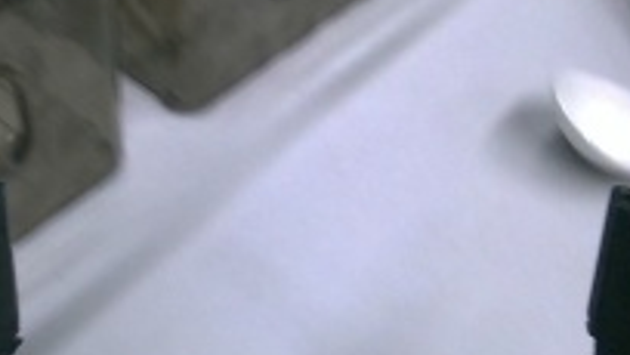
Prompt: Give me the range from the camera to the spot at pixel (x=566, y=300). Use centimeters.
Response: about 20.1cm

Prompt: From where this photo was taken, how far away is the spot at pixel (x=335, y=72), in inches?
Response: about 9.8in

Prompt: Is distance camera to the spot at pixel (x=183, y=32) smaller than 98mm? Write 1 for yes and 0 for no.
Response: 0

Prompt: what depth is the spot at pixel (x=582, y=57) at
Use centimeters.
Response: about 28.0cm

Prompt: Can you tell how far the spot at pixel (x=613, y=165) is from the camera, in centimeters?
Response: about 22.1cm

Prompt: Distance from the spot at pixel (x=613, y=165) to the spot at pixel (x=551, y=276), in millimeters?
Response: about 44mm

